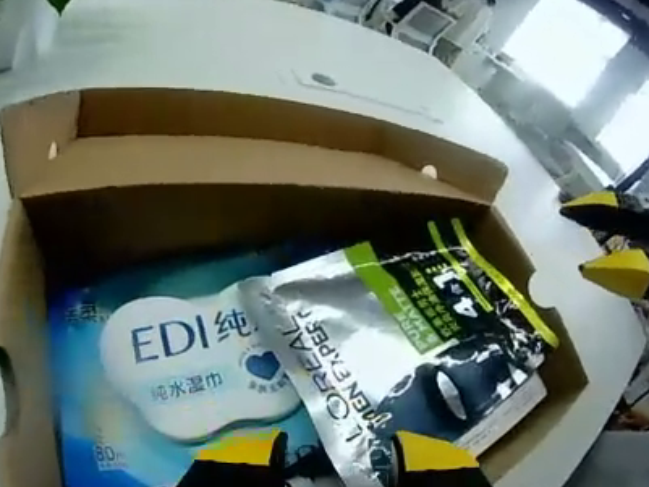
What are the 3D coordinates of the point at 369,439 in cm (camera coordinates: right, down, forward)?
(1.8, 8.0, 12.2)

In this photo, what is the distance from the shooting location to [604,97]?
9.615ft

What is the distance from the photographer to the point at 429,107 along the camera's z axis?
613 mm

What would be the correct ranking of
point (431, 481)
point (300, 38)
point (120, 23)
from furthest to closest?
point (300, 38) → point (120, 23) → point (431, 481)

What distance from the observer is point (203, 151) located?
0.208 m

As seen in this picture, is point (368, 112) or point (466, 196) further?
point (368, 112)

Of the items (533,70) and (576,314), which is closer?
(576,314)

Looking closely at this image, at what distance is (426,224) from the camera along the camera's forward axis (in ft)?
0.727

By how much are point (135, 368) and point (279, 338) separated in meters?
0.069

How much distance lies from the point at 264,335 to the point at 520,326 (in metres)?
0.151

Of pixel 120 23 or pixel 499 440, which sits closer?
pixel 499 440

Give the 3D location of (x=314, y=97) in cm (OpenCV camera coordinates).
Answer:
(-1.5, -19.9, 43.5)

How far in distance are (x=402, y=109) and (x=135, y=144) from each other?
17.81 inches

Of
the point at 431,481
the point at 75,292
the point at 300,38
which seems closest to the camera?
the point at 431,481

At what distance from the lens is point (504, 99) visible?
361.8 cm

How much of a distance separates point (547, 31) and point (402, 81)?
15.566 feet

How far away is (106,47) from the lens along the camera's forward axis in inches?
13.80

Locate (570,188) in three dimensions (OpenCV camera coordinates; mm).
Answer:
(1622, -410, 1823)

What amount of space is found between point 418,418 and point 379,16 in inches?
134.87

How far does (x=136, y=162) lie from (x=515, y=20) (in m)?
5.417

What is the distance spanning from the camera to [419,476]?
79 mm

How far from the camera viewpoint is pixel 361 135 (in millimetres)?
338

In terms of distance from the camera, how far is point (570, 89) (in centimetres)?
328.4
